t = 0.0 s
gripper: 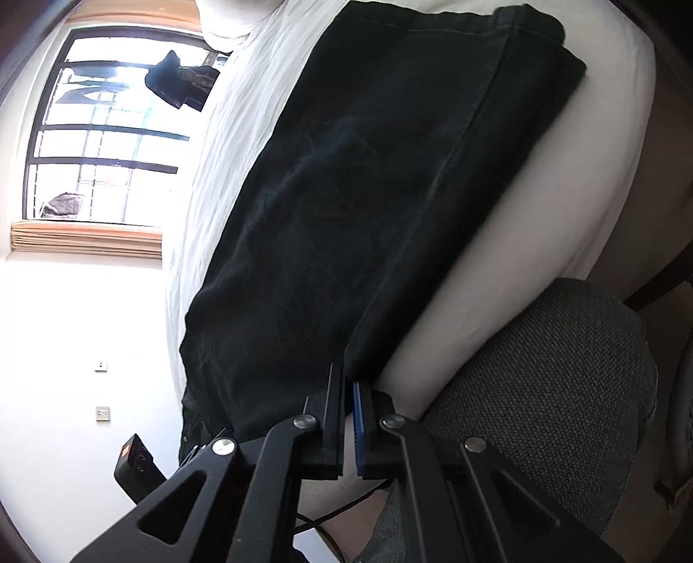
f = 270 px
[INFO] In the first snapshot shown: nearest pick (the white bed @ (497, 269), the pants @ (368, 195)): the white bed
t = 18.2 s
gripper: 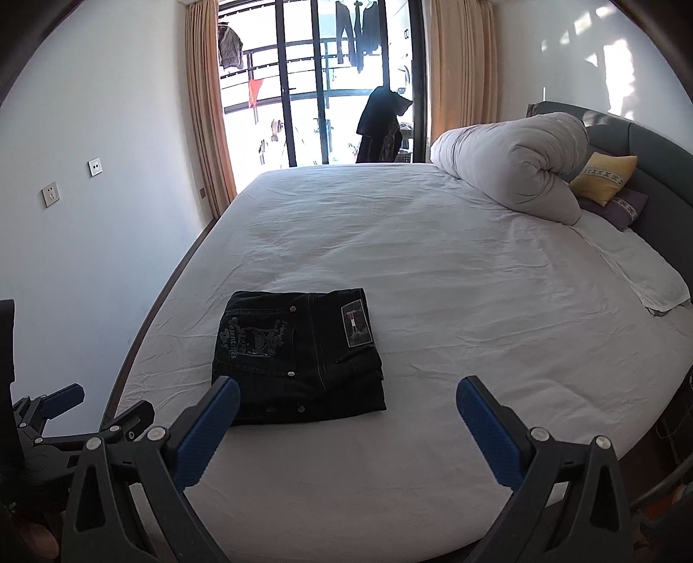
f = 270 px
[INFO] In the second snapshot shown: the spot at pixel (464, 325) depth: 457 mm
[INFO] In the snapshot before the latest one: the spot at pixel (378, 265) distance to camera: 119 mm
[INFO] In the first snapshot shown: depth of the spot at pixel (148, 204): 2008 mm
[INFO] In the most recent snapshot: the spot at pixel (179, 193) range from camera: 1717 mm
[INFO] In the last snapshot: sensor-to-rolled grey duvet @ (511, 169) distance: 782 mm
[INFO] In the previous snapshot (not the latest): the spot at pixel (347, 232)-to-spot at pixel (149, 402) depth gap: 976 mm
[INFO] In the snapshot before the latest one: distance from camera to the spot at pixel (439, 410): 109 mm
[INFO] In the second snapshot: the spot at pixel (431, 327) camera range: 459 mm
